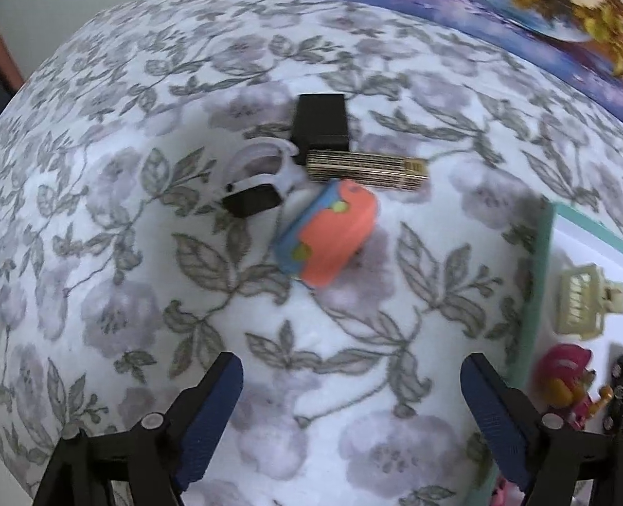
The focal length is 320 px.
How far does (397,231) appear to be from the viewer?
0.198 m

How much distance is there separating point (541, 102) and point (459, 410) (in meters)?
0.314

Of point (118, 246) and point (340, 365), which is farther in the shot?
point (118, 246)

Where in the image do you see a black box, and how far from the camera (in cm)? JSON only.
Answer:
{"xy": [320, 122], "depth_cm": 19.8}

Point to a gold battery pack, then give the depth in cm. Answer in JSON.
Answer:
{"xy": [366, 169], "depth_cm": 19.4}

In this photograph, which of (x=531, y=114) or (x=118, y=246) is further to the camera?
(x=531, y=114)

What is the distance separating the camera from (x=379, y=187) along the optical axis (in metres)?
0.209

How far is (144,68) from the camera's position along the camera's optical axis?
0.283 m

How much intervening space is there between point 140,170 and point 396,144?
203 mm

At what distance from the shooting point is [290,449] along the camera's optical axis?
15.5 centimetres

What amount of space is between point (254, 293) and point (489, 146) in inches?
8.49

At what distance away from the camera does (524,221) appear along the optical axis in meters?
0.196

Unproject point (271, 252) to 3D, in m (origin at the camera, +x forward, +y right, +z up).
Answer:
(0.197, -0.025, 0.001)

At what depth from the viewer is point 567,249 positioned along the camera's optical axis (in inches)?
7.26

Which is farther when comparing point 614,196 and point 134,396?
point 614,196

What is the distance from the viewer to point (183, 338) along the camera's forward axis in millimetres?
180

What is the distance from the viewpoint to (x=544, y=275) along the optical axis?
0.153 meters

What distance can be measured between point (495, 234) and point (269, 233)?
0.155 meters

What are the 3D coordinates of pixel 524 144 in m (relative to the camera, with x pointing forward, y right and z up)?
(0.223, 0.186, 0.101)
